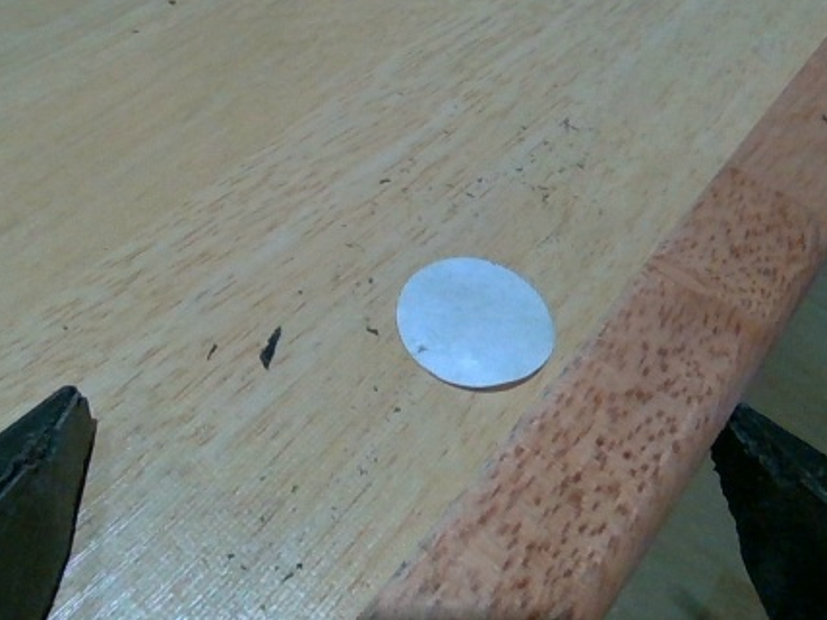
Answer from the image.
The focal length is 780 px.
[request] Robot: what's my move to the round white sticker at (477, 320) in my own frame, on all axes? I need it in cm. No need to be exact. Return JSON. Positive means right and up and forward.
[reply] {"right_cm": 1, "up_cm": 0, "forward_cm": 2}
